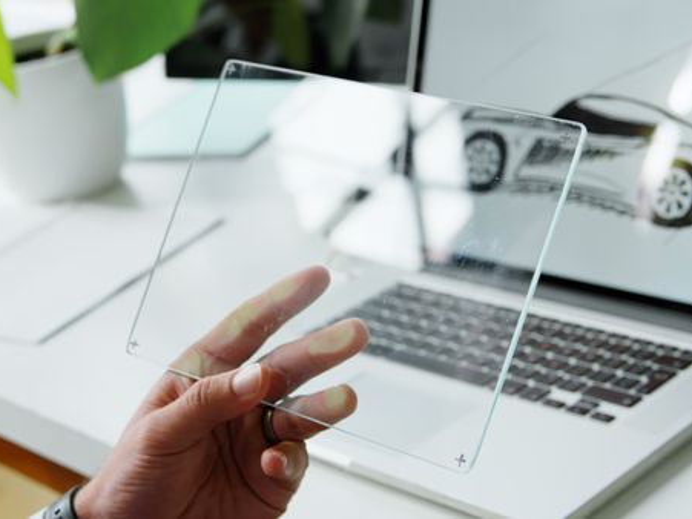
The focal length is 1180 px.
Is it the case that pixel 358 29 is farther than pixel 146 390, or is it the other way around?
pixel 358 29

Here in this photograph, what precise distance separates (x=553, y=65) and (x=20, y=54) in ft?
1.85

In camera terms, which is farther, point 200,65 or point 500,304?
point 200,65

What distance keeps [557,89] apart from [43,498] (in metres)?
1.24

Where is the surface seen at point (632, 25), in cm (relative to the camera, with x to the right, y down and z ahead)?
(22, -18, 92)

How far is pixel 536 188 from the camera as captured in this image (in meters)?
0.83

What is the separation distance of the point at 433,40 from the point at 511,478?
437 millimetres

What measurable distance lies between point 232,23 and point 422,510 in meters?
0.67

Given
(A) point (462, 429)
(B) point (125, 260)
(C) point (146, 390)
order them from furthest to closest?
(B) point (125, 260), (C) point (146, 390), (A) point (462, 429)

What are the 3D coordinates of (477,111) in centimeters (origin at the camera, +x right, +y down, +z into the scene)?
(9, -10, 83)

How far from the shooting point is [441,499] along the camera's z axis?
29.7 inches

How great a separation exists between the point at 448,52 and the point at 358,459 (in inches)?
16.3

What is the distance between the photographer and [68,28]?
3.95 feet

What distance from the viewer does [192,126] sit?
1301 millimetres

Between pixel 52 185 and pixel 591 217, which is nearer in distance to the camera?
pixel 591 217

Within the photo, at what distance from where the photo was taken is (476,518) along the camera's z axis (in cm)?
75

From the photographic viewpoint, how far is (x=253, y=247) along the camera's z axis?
0.96 meters

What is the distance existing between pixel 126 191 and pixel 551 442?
586 millimetres

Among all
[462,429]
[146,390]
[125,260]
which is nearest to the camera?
[462,429]

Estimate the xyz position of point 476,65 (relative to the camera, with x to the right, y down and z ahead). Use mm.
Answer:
(112, -167, 1020)

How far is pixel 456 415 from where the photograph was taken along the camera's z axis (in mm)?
752

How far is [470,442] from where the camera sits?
72 centimetres

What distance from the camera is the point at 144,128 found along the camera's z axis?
132 cm
